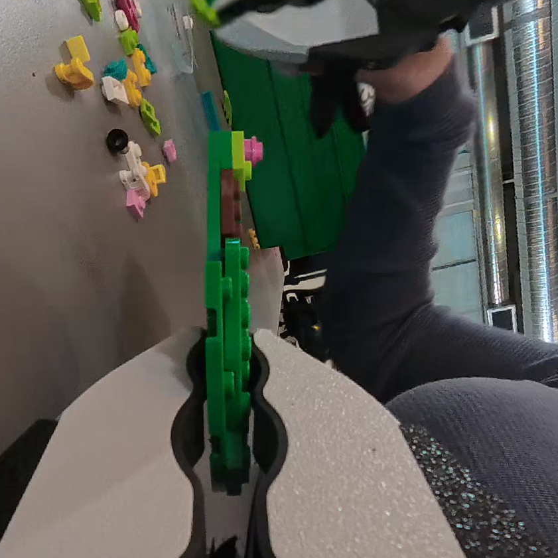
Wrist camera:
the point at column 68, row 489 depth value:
7.4 cm
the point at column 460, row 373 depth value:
44.7 cm
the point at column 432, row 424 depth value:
32.1 cm
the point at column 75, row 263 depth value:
15.2 cm
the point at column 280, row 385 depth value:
10.3 cm
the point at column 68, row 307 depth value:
14.1 cm
